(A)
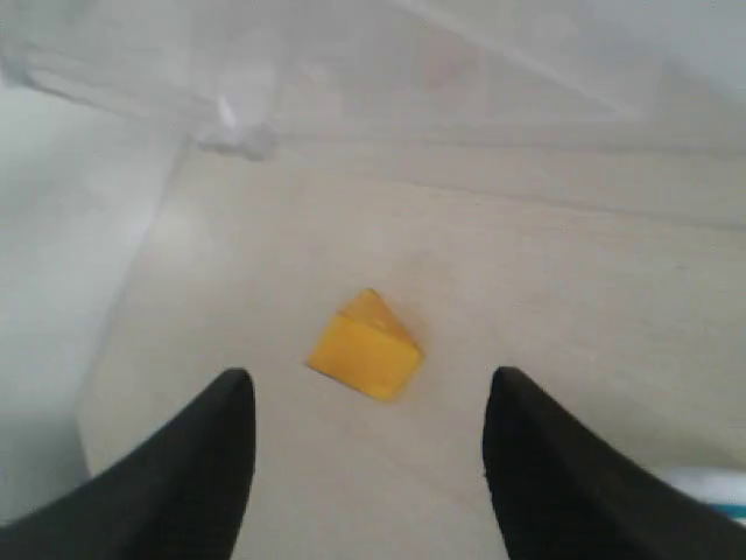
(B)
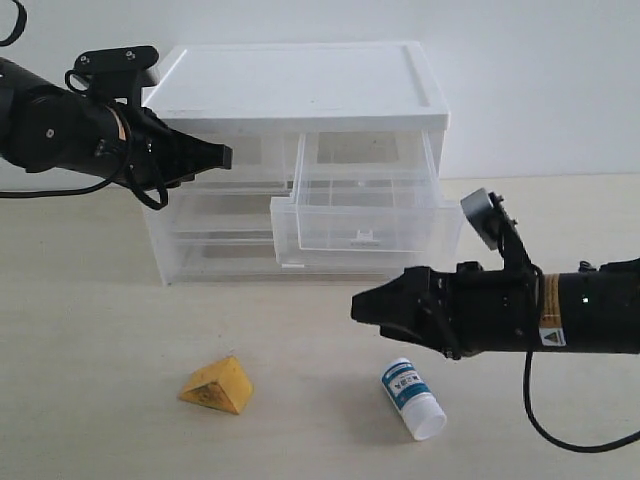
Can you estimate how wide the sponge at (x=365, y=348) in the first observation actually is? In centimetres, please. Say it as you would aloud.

Five centimetres.

